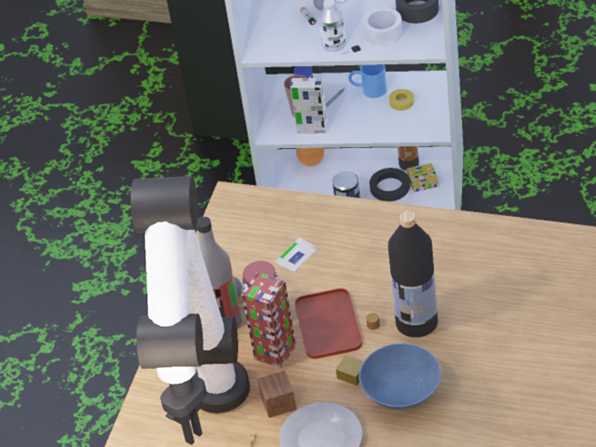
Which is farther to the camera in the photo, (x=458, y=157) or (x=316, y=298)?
(x=458, y=157)

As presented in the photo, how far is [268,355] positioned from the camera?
11.864 feet

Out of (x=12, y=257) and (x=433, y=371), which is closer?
(x=433, y=371)

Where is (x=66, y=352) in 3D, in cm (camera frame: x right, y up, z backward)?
(-63.0, -35.1, -484.4)

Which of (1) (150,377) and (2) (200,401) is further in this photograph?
(1) (150,377)

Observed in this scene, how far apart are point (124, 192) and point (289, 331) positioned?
175.1 cm

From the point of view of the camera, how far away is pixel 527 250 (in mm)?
3783

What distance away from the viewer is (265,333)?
3.57m

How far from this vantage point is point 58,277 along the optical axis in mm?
5047

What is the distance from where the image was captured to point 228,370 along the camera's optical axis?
138.82 inches

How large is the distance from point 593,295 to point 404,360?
0.43 meters

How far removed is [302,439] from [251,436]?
0.10 meters

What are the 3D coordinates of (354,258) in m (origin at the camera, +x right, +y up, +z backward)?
(0.121, -0.075, -3.821)

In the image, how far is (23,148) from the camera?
17.861 feet

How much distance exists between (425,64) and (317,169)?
0.56 meters

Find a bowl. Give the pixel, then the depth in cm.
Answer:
(399,375), 357.6 cm

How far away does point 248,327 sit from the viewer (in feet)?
11.75

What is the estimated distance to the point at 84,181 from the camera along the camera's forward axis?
5313 mm
